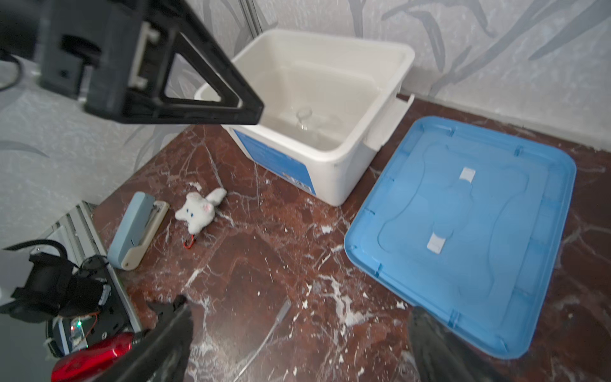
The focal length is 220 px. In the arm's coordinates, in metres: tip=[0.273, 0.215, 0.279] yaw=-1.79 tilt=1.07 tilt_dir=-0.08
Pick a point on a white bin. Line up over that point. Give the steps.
White bin: at (340, 77)
Where the gripper would land: (340, 336)
Gap right in the image ≈ 0.057 m
Gap up in the image ≈ 0.411 m
Image right, in the arm's axes = (cos(yaw), sin(yaw)) = (cos(-1.79), sin(-1.79)) = (-0.217, -0.976)
Image up, in the arm's axes = (-sin(yaw), cos(yaw)) = (0.976, -0.217)
Move = gap right × image right + gap up × image up = 0.057 × (-0.217, -0.976) + 0.411 × (0.976, -0.217) = (0.389, -0.145) m
New position = tip + move = (0.273, 0.215) + (0.389, -0.145) = (0.662, 0.070) m
Distance to move = √(0.389² + (-0.145)²) = 0.415 m
Lined up to begin with (within 0.02 m)? 0.415 ≥ 0.02, so no
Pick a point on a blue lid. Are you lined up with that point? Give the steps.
Blue lid: at (455, 232)
Where the gripper would land: (340, 336)
Gap right in the image ≈ 0.195 m
Gap up in the image ≈ 0.126 m
Image right, in the arm's axes = (cos(yaw), sin(yaw)) = (cos(-1.79), sin(-1.79)) = (-0.217, -0.976)
Image up, in the arm's axes = (-sin(yaw), cos(yaw)) = (0.976, -0.217)
Move = gap right × image right + gap up × image up = 0.195 × (-0.217, -0.976) + 0.126 × (0.976, -0.217) = (0.081, -0.218) m
New position = tip + move = (0.273, 0.215) + (0.081, -0.218) = (0.354, -0.003) m
Distance to move = √(0.081² + (-0.218)²) = 0.233 m
Lined up (within 0.02 m)? 0.233 ≥ 0.02, so no
